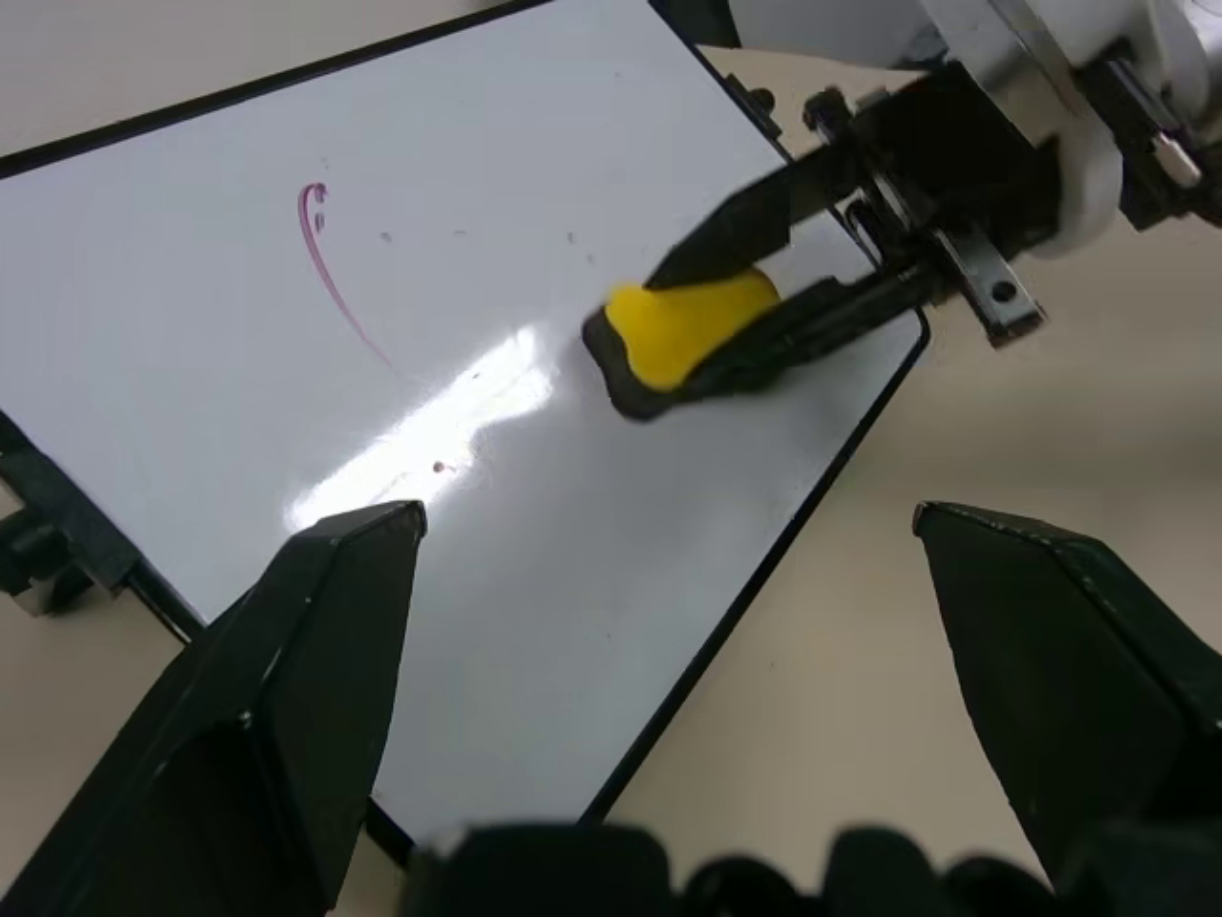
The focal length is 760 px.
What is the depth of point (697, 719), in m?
0.20
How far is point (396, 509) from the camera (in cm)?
9.7
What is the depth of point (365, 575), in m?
0.08
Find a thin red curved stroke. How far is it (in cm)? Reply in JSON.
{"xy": [316, 191], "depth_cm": 21.1}
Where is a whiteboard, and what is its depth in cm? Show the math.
Pixel: (298, 304)
Endpoints: (230, 107), (716, 622)
Apparent size = sqrt((716 - 230)**2 + (622 - 107)**2) = 708 px
Physical size ~ 20.0 cm
Depth = focal length * physical size / apparent size = 760 * 20.0 / 708 = 21.5 cm
